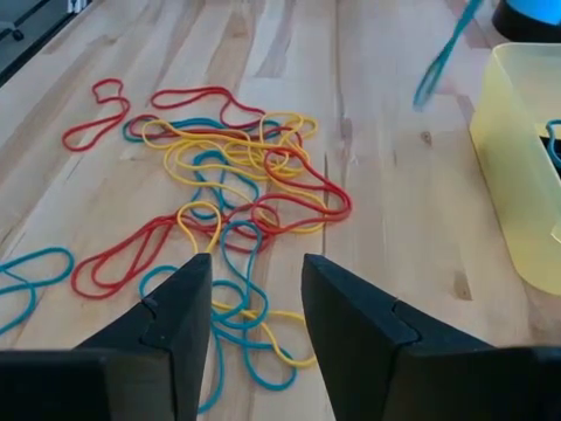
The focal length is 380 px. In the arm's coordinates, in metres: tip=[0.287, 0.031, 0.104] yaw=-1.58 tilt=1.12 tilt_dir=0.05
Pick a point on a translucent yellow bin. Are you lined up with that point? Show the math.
Translucent yellow bin: pixel (541, 76)
Going straight down, the gripper lands at: (274, 405)
Error right in the picture ≈ 0.231 m
Error up in the picture ≈ 0.221 m
Picture right, in the arm's axes = (cos(yaw), sin(yaw)) = (cos(-1.58), sin(-1.58)) = (-0.009, -1.000)
Picture up, in the arm's axes = (-sin(yaw), cos(yaw)) = (1.000, -0.009)
Move = error right × picture right + error up × picture up = 0.231 × (-0.009, -1.000) + 0.221 × (1.000, -0.009) = (0.219, -0.233) m
New position = tip + move = (0.287, 0.031) + (0.219, -0.233) = (0.506, -0.202) m
Distance to move = √(0.219² + (-0.233)²) = 0.320 m
Lined up (within 0.02 m)? 0.320 ≥ 0.02, so no
